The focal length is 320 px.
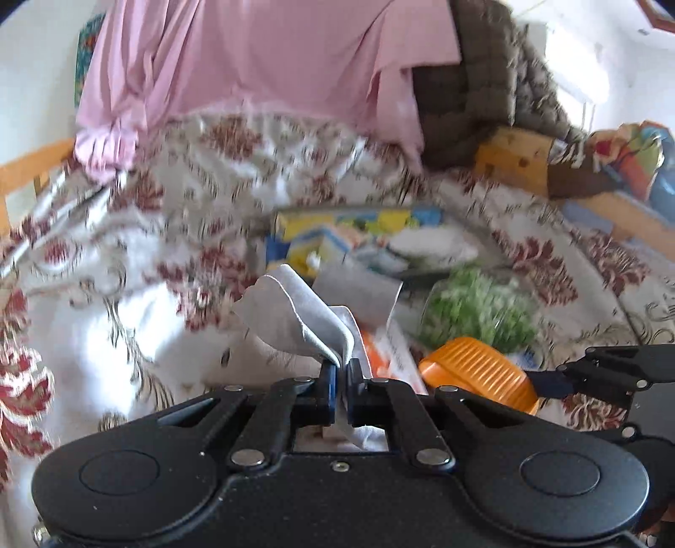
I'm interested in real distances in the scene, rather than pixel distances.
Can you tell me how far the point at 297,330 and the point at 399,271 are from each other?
276 millimetres

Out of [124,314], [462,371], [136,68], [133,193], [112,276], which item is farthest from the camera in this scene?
[136,68]

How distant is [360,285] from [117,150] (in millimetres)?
729

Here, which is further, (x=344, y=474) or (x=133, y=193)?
(x=133, y=193)

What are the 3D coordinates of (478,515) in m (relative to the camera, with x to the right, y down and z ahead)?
(0.024, 0.039, 0.041)

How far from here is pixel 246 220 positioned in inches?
21.10

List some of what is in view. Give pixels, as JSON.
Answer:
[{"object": "pale grey cloth", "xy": [295, 314]}]

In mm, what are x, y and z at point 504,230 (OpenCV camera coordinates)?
(309, -116, 535)

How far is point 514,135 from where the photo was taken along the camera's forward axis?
68.9 cm

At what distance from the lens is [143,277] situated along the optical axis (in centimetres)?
31.7

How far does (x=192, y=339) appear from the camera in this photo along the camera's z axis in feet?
0.951

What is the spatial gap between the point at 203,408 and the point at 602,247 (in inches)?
23.70

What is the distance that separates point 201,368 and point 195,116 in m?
0.700

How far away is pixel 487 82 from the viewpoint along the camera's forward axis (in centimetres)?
63.7

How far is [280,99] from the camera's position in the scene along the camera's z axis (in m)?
0.868

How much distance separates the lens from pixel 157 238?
1.362 feet

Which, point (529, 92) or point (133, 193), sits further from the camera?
point (529, 92)

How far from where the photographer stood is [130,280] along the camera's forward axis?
0.298 m
